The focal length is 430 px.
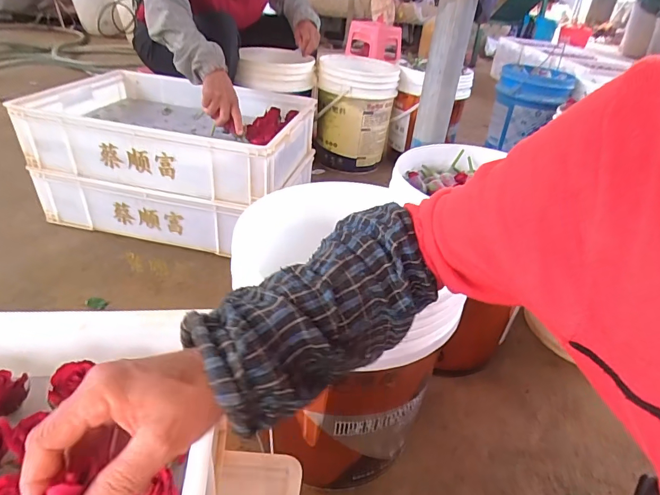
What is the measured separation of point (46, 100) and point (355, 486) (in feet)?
3.637

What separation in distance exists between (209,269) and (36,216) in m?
0.472

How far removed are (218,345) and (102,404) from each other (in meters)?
0.066

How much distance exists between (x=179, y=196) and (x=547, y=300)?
0.933 meters

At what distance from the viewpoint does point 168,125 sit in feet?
4.049

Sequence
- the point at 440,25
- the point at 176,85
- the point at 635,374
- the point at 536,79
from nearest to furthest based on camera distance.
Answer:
the point at 635,374 < the point at 440,25 < the point at 176,85 < the point at 536,79

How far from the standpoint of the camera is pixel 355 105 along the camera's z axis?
1.512 meters

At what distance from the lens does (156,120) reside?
48.47 inches

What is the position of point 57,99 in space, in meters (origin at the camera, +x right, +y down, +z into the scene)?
(-0.683, -0.373, 1.111)

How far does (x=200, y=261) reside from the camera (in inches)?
43.52

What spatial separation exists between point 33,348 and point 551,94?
6.492ft

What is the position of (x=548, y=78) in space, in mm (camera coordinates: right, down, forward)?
(952, -737, 1799)

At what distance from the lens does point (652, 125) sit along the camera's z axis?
0.179 meters

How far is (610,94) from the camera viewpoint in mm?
206

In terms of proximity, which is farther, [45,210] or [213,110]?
[45,210]

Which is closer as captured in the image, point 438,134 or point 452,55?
point 452,55

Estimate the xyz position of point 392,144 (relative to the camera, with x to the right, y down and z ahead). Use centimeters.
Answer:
(25.9, -42.7, 174.8)

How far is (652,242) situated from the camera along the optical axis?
0.186 meters

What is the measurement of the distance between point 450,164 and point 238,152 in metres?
0.450

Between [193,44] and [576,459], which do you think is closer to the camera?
[576,459]

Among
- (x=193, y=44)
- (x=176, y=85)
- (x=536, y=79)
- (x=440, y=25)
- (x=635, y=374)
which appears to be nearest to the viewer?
(x=635, y=374)

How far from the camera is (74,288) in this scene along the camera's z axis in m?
1.090

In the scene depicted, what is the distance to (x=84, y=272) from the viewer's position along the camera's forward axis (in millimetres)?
1095
